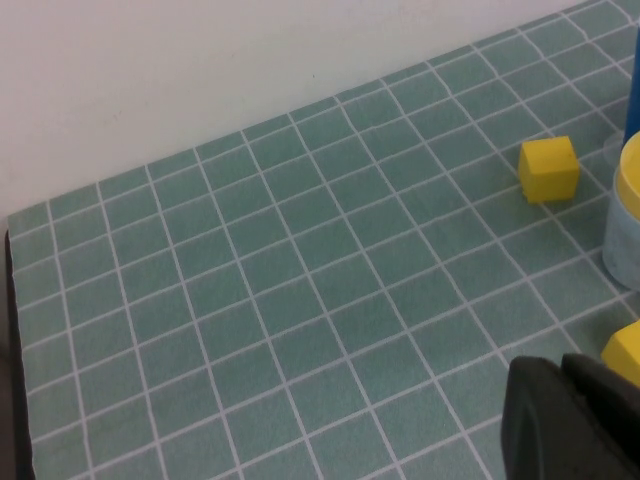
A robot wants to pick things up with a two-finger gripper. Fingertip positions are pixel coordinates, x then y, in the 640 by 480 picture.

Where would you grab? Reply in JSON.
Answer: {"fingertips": [[502, 174], [591, 184]]}

